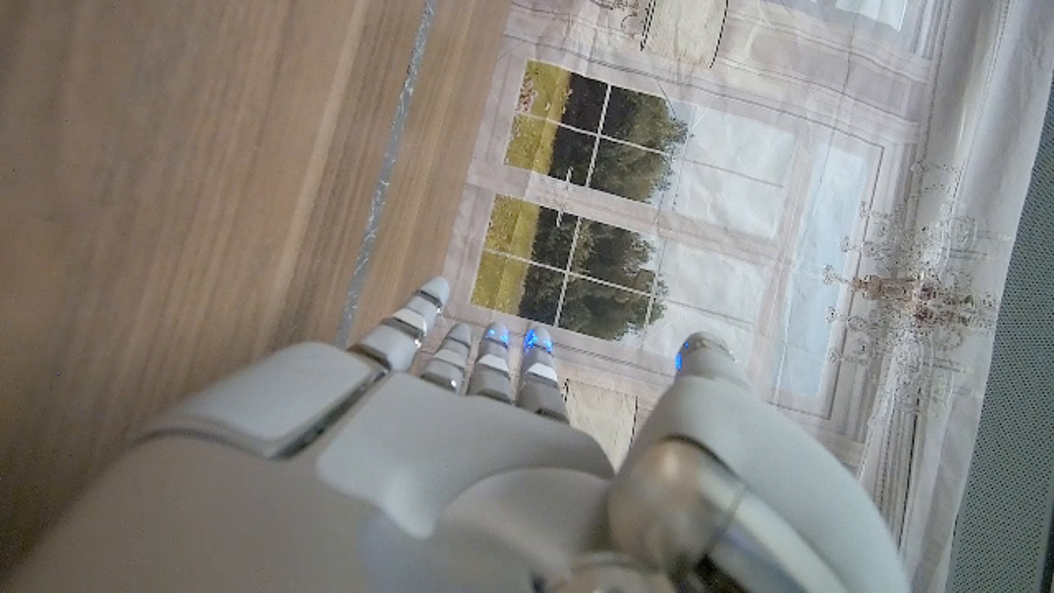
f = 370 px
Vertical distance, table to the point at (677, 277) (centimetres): 33
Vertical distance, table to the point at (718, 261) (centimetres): 38
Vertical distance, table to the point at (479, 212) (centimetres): 3
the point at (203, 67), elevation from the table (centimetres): 0
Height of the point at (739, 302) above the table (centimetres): 43
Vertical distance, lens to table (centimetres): 11
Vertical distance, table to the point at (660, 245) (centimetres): 29
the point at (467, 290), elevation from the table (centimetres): 4
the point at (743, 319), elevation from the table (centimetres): 44
